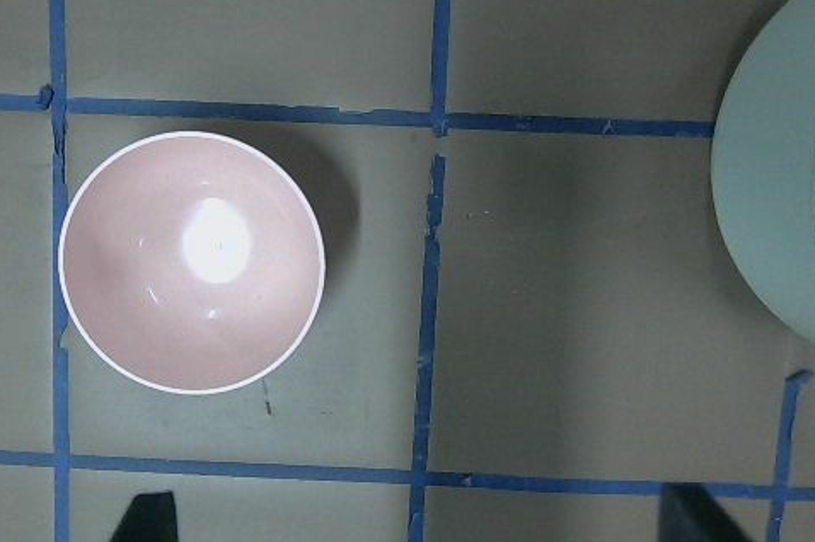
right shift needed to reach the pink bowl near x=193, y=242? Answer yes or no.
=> No.
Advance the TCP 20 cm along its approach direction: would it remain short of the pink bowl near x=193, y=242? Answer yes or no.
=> Yes.
